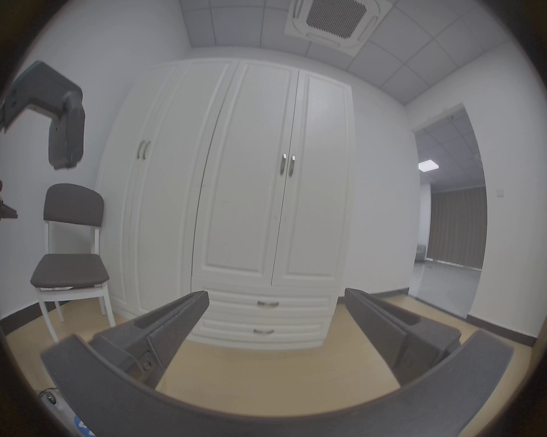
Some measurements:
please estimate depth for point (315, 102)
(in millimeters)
723 mm.
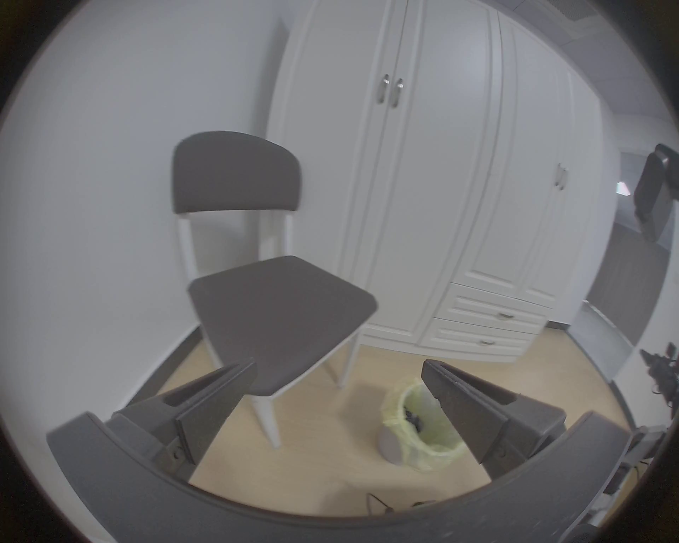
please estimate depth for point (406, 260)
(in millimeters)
663 mm.
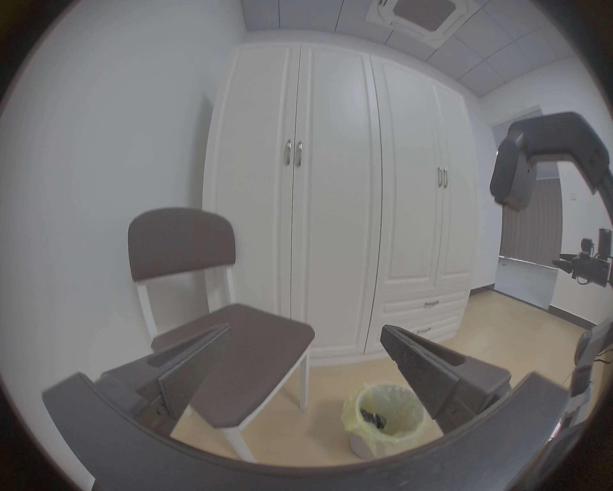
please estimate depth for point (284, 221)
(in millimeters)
670 mm.
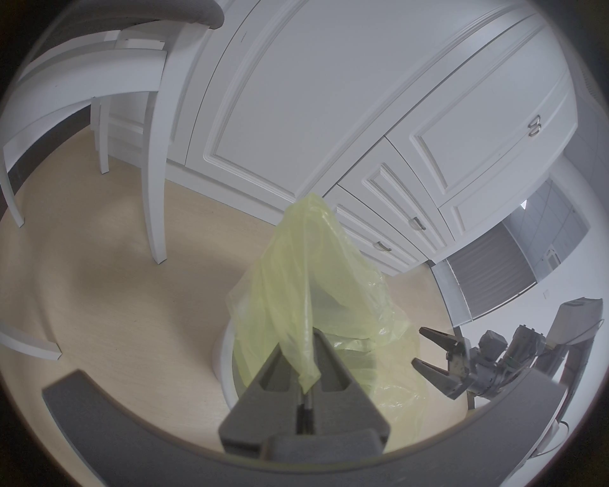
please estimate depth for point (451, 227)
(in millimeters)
613 mm.
